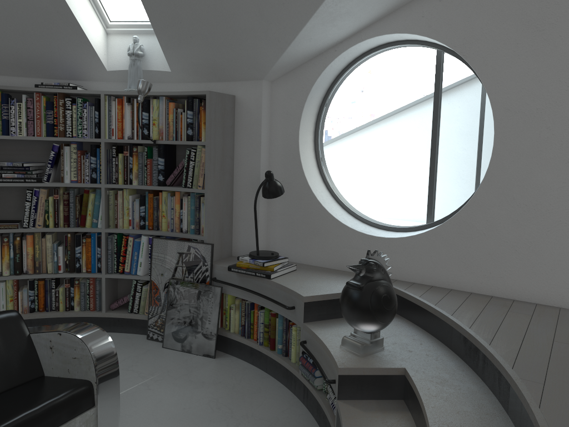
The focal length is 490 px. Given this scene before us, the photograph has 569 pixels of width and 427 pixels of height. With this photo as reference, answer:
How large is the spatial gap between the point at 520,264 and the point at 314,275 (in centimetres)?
139

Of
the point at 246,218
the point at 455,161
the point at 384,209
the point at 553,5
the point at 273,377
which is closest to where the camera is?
the point at 553,5

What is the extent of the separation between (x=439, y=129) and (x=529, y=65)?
1402 inches

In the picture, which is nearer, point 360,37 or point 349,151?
point 360,37

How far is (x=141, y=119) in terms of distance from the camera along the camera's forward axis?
4.09 meters

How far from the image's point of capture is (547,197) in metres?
3.06

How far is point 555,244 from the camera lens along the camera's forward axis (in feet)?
10.0

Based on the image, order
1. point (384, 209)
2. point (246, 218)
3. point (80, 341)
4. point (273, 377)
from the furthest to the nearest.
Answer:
point (384, 209) > point (246, 218) > point (273, 377) > point (80, 341)

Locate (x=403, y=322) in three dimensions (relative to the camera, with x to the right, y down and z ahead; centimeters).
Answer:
(78, 81, 322)

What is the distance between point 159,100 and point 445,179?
37.7 metres

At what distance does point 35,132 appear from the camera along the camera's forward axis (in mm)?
4034

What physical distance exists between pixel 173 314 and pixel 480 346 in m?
2.41

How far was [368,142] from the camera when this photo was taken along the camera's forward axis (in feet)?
78.5

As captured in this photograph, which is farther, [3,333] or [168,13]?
[168,13]

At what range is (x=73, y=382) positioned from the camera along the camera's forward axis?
8.04ft

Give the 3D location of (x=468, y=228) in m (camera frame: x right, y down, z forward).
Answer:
(1.24, 0.20, 3.32)

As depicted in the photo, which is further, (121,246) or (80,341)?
(121,246)

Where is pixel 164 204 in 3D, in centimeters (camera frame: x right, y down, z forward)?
(-101, 5, 413)

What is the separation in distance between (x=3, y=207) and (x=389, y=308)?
3442 mm

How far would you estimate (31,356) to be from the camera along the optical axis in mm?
2605

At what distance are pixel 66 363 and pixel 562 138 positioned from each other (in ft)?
10.2

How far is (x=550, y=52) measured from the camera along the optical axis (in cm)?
300

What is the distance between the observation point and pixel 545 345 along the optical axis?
95.9 inches
